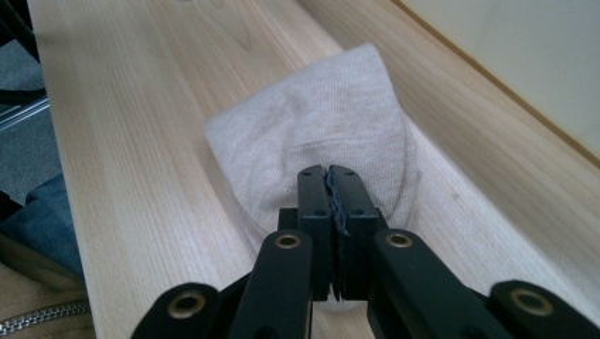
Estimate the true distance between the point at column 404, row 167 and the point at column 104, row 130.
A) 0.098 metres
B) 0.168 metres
B
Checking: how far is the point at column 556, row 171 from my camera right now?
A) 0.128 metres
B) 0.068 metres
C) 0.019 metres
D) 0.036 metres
A
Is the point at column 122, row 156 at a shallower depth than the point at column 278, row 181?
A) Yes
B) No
B
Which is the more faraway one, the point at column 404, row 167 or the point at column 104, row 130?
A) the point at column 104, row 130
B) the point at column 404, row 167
A
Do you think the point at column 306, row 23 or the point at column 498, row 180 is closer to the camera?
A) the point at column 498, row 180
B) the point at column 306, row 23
A
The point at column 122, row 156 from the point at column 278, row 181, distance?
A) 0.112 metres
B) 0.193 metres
A
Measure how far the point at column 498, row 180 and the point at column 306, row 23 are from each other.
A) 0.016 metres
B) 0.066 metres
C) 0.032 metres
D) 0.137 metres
D
